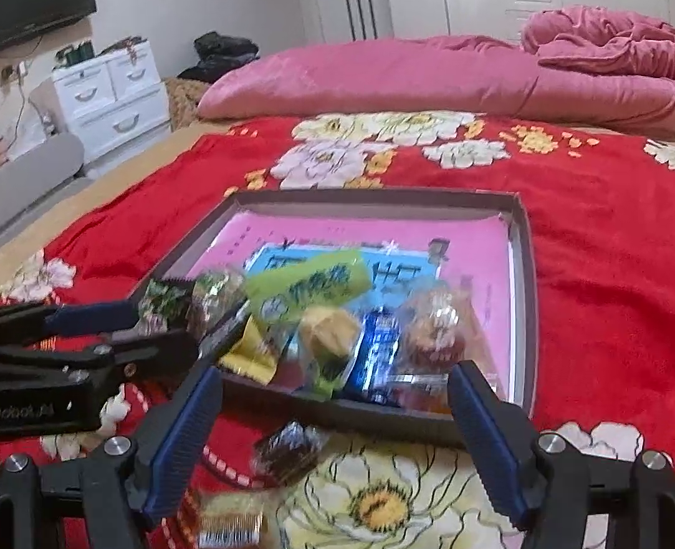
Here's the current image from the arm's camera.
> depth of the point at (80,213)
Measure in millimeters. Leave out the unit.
586
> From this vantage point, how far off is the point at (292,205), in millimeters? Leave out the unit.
403
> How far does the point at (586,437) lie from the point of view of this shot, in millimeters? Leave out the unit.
157
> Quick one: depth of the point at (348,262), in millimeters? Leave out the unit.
217
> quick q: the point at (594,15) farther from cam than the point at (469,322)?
yep
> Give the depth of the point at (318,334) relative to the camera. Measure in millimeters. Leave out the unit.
196
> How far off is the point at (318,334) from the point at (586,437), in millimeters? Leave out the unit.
156
